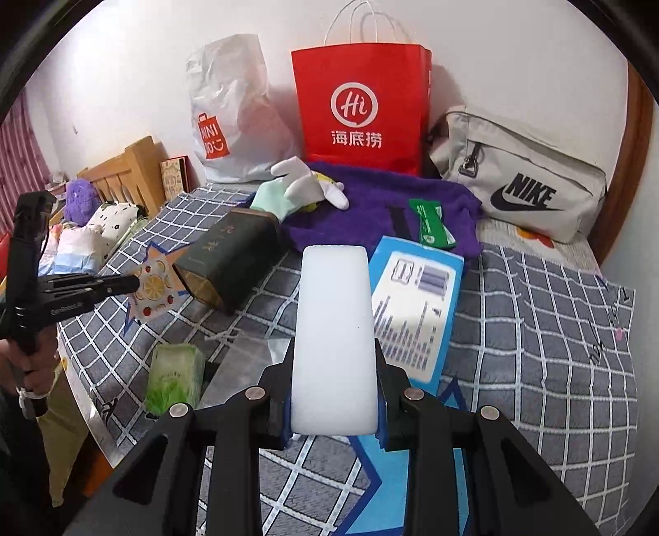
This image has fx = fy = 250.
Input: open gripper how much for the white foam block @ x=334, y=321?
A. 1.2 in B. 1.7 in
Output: A
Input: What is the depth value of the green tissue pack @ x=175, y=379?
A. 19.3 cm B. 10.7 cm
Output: A
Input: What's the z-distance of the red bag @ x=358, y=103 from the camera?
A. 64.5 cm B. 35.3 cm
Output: B
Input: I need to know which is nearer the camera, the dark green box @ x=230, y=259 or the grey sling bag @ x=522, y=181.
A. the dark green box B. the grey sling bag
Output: A
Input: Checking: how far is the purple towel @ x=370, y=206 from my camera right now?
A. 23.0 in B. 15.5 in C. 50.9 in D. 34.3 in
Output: B
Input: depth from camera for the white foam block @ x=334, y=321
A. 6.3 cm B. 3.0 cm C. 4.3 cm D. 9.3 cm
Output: D
